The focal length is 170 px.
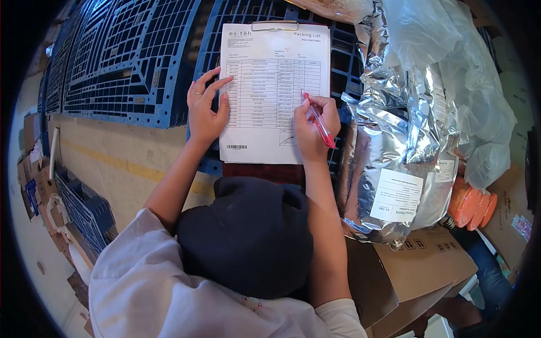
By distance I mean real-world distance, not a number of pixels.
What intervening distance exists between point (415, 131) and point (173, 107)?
0.49 m

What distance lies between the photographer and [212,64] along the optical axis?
29.9 centimetres

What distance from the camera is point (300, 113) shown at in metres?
0.28

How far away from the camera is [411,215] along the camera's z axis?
0.23m

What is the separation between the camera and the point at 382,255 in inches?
13.45

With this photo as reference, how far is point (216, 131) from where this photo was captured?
315 millimetres

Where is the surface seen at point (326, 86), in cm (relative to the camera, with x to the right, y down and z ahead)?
(10.2, -16.1, 29.5)

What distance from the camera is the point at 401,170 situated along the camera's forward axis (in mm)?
221

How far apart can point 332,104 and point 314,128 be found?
0.05 metres

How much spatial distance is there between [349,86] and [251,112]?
0.676ft

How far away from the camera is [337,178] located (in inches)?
13.60

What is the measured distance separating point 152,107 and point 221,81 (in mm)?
223

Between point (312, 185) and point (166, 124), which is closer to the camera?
point (312, 185)

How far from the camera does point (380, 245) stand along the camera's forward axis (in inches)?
15.01

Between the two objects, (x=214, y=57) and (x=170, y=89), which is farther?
(x=170, y=89)

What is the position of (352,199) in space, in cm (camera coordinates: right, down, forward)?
(14.1, 5.3, 28.5)

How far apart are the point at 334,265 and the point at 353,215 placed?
99mm

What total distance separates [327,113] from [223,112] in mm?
185

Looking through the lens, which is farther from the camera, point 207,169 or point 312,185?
point 207,169

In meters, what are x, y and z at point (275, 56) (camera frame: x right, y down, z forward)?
(0.003, -0.218, 0.282)

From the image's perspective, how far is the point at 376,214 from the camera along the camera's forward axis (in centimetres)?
23.8
